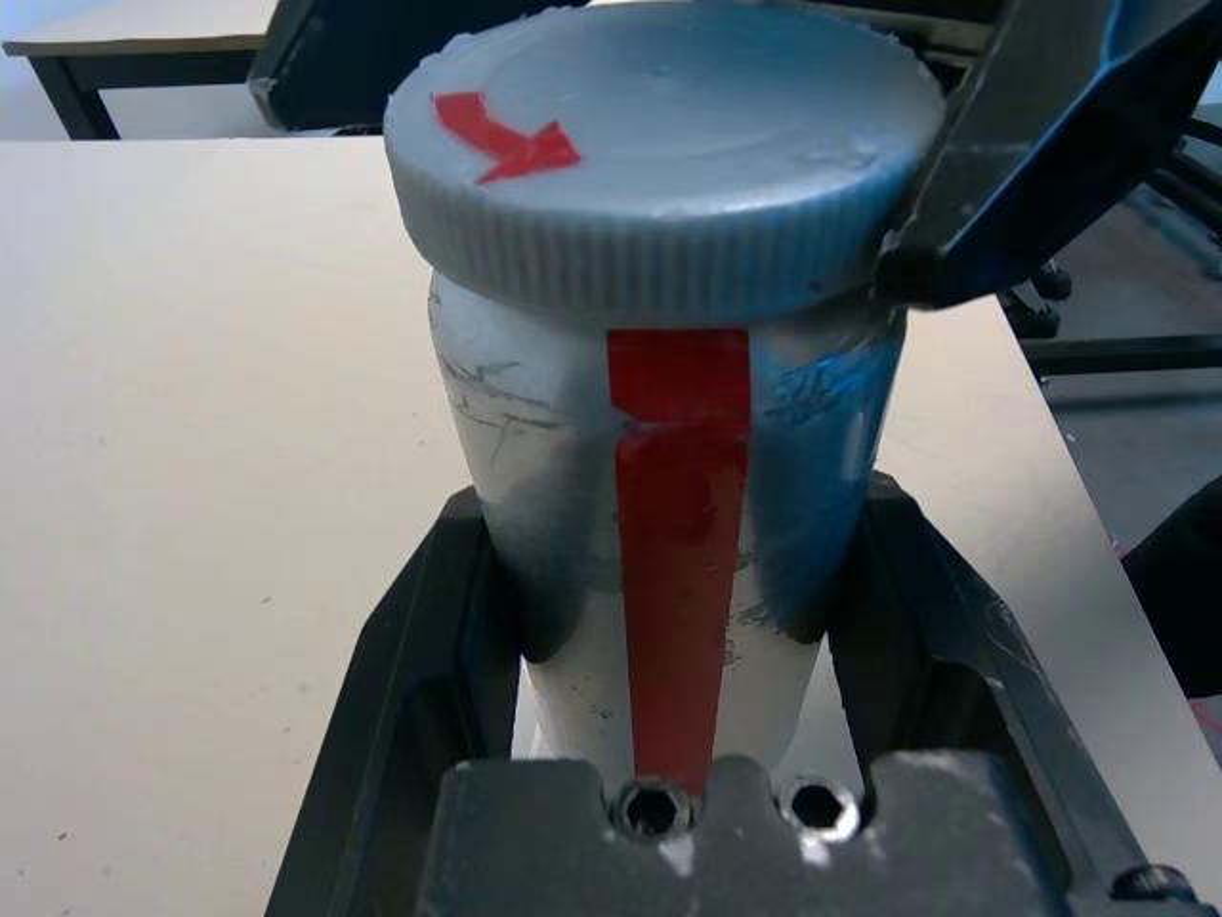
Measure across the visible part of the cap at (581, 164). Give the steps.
True size: about 4.4 cm
Endpoints: (390, 164), (917, 164)
Size in pixels = 917 - 390 = 527 px
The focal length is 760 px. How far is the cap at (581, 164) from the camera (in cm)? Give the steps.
Depth = focal length * true size / size in pixels = 760 * 4.4 / 527 = 6.3 cm
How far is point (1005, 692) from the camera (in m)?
0.072
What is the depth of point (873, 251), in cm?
6.1
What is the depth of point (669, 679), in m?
0.097
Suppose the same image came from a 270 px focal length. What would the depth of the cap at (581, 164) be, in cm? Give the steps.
Depth = focal length * true size / size in pixels = 270 * 4.4 / 527 = 2.3 cm
